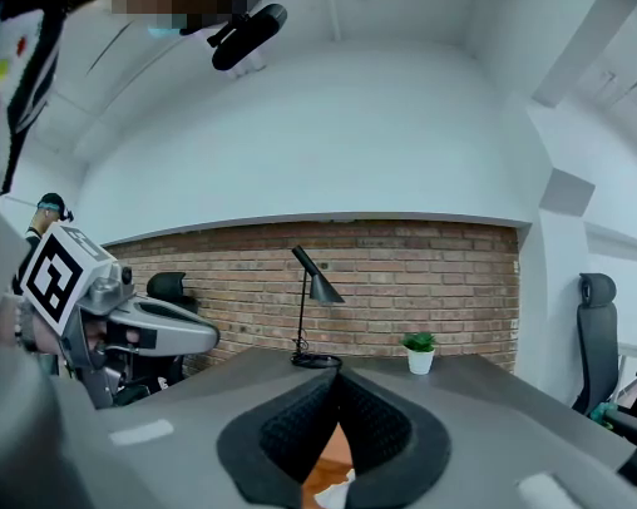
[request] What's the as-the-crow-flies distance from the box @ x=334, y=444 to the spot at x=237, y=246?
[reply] ~108.6 cm
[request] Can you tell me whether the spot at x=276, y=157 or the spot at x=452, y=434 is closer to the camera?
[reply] the spot at x=452, y=434
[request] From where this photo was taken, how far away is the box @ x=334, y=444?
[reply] ~22.5 cm
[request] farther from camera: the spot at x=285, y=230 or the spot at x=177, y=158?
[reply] the spot at x=177, y=158
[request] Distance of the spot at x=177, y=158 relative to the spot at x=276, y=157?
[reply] ~91.9 cm
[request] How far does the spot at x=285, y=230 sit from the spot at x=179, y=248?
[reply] ~84.9 cm
